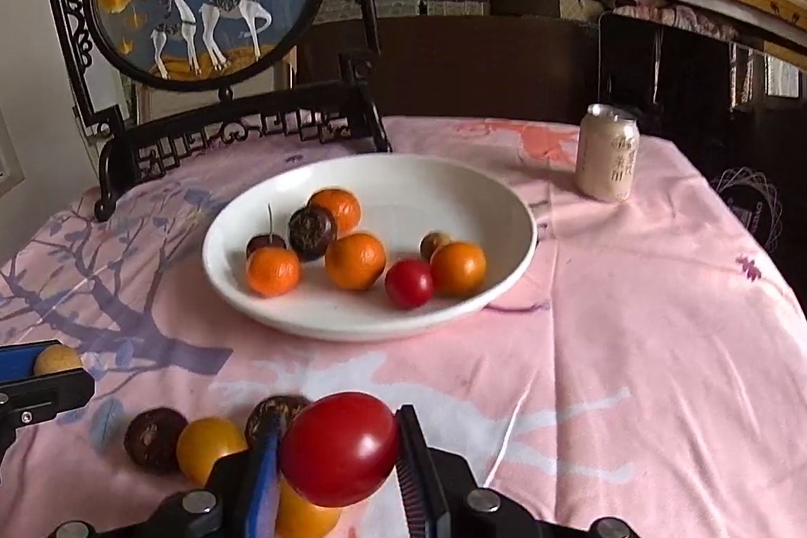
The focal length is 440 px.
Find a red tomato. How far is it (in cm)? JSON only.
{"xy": [339, 446], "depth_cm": 10.2}
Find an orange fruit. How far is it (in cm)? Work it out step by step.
Pixel: (354, 260)
Edge pixels: (324, 261), (385, 261)
Size in pixels = 385 − 324 = 61 px
Actual size ≈ 4.1 cm
Depth = focal length × actual size ÷ size in pixels = 440 × 4.1 ÷ 61 = 29.6 cm
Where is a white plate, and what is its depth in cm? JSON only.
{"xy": [409, 196], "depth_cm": 40.0}
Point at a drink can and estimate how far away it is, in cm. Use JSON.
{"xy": [606, 145], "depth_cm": 34.6}
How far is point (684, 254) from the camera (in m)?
0.285
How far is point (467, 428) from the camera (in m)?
0.216
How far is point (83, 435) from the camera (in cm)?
23.9
